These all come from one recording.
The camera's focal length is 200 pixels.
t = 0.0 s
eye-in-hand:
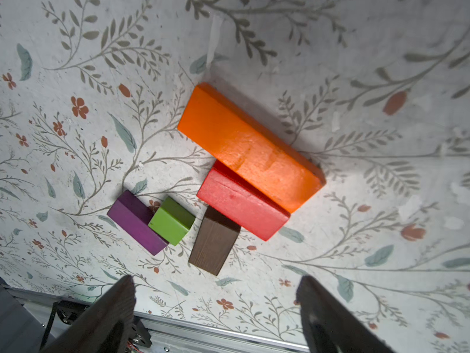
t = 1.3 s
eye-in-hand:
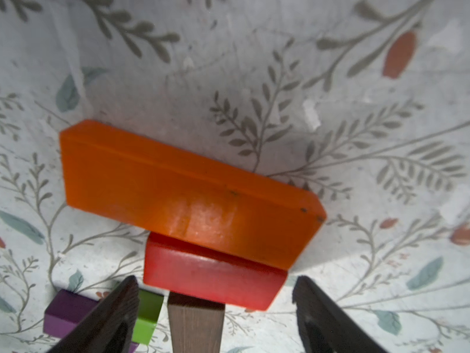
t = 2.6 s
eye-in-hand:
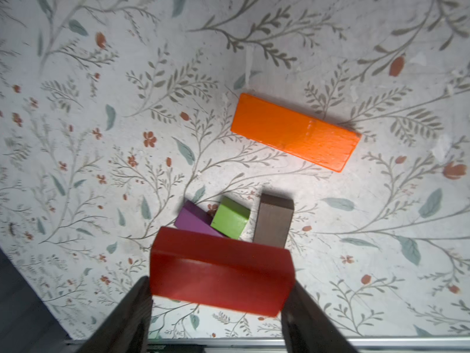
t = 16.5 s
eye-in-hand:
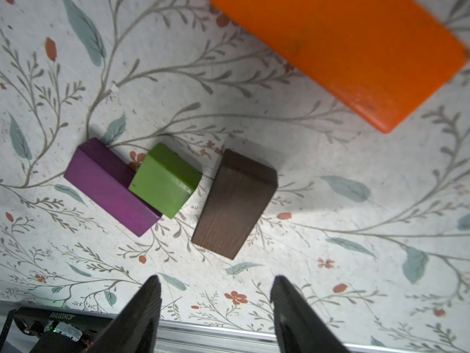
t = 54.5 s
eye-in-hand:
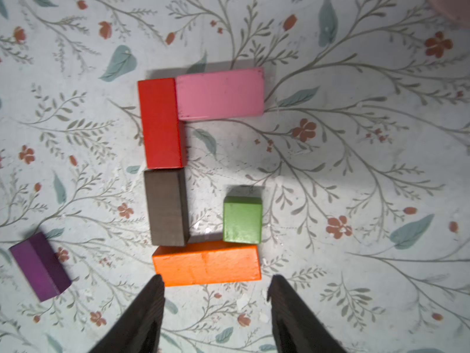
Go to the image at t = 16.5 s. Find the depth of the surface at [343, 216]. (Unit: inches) 4.6
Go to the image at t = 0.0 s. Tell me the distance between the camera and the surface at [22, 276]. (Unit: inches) 13.8
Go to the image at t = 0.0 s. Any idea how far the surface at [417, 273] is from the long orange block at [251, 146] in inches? 5.7
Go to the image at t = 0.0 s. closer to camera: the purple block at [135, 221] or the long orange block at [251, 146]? long orange block
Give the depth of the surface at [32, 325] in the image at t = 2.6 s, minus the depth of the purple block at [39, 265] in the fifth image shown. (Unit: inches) 9.1
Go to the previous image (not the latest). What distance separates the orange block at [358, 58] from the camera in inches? 2.6
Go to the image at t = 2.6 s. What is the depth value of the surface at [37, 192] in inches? 10.7
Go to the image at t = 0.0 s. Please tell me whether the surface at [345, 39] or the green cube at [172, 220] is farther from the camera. green cube at [172, 220]
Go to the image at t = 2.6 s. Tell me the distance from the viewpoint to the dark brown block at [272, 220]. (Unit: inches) 7.2
